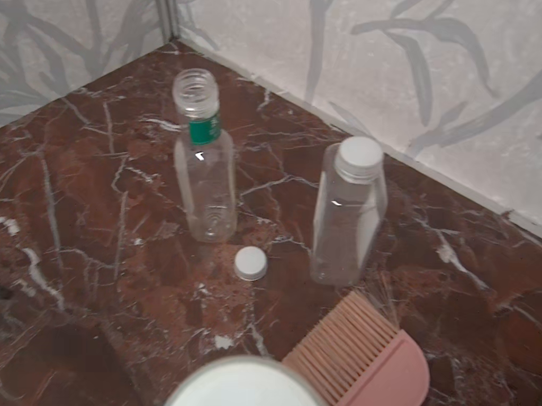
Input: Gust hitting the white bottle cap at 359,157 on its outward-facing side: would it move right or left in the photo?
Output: left
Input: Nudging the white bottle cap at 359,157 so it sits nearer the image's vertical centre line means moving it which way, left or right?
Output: left
